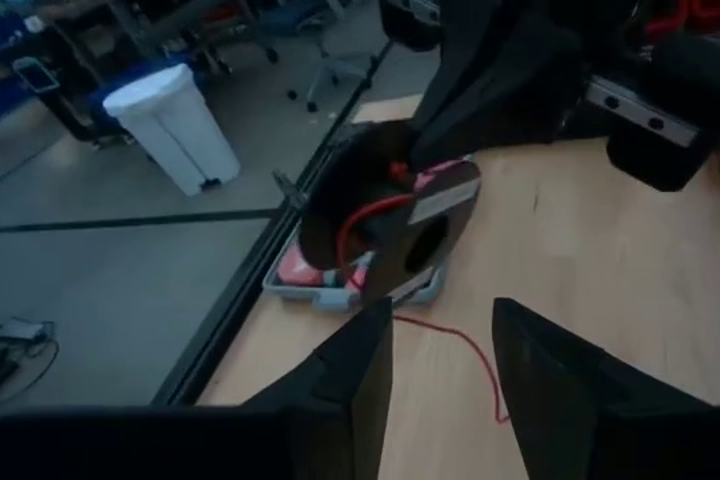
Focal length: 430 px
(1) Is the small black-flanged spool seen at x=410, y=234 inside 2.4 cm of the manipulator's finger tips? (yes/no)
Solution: No
